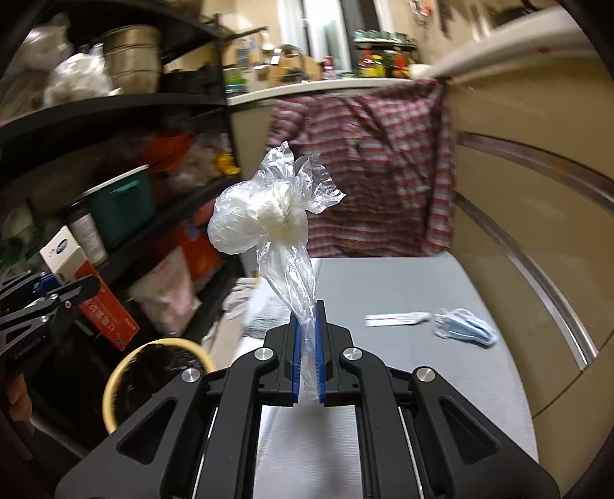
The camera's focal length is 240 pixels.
In this photo, of the surface at x=236, y=232 and the bin seen at x=126, y=367, the one closer to the camera is the surface at x=236, y=232.
Relative to the camera, the white tube seen at x=395, y=317 sits at a depth of 41 cm.
In camera coordinates, the surface at x=384, y=99 has a depth of 67 cm.
The direct distance between the white tube seen at x=395, y=317 and the carton seen at x=109, y=313 works out to 43 cm.
Out of the blue face mask seen at x=466, y=324 and the grey table seen at x=383, y=291, closest to the camera is the blue face mask.
The range from the camera to the surface at x=300, y=323 is 11 cm.
